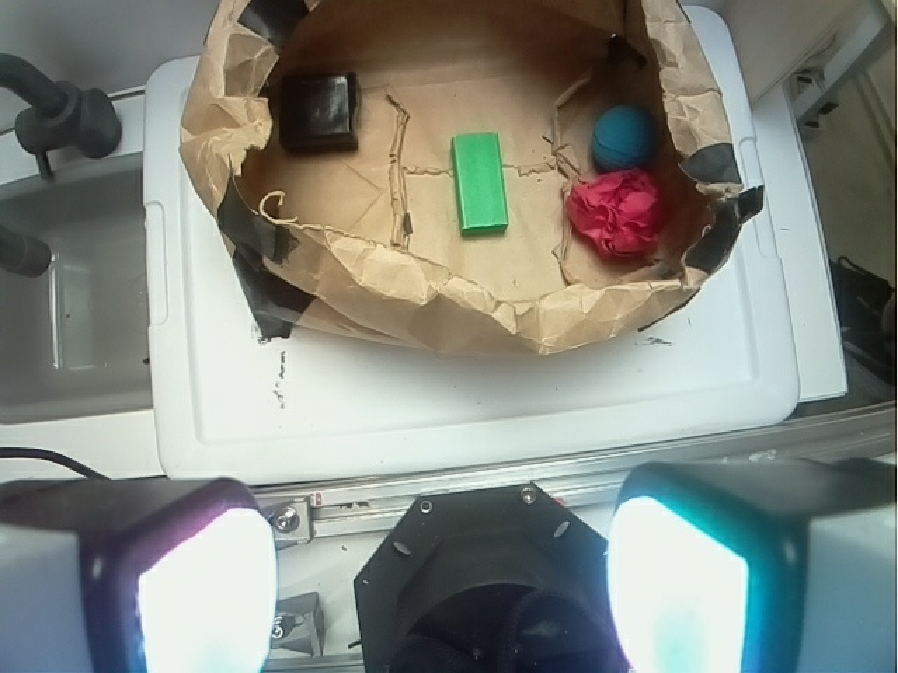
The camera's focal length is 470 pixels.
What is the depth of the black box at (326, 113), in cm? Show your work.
Physical span ≈ 5.0 cm
Edge pixels: (279, 113), (357, 113)
Span in pixels = 357 − 279 = 78 px
Depth = focal length × physical span / span in pixels = 470 × 5.0 / 78 = 30.1 cm
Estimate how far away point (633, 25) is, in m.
0.213
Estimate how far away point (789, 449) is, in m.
0.272
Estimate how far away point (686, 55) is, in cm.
18.7
